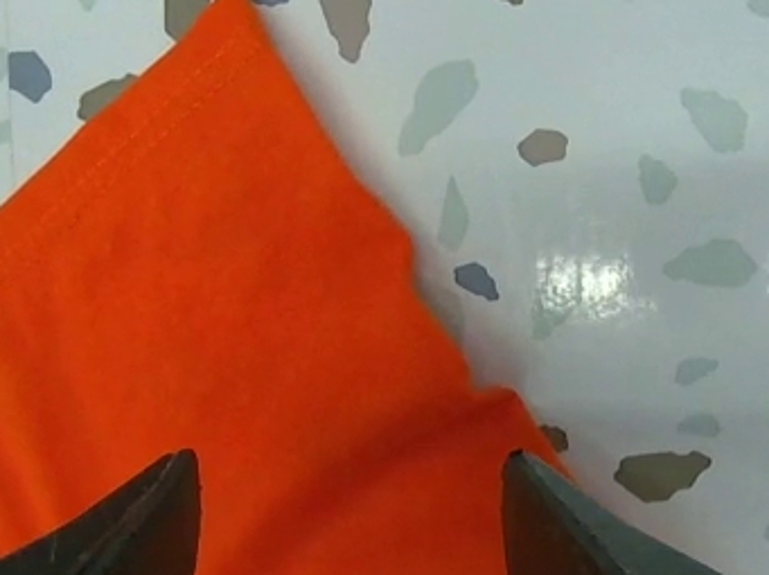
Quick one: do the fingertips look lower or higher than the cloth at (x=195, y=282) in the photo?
lower
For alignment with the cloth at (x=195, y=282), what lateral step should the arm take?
left: 3.8 centimetres
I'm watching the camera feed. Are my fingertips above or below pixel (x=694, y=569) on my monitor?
above
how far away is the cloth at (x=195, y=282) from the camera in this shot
21.9 centimetres
